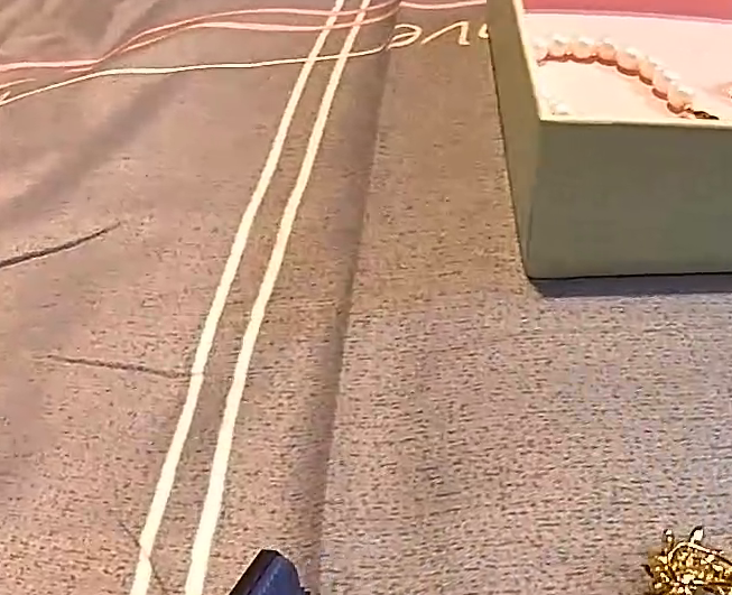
- how about the point at 112,336, is it farther than 100 millimeters from the camera
Return a boolean.
- true
- Not the pixel distance, the real one: how far is the point at 213,453 from the point at 501,22 (millimetres)?
- roughly 150 millimeters
- For the point at 213,453 and the point at 501,22, whose distance to the camera is larger?
- the point at 501,22
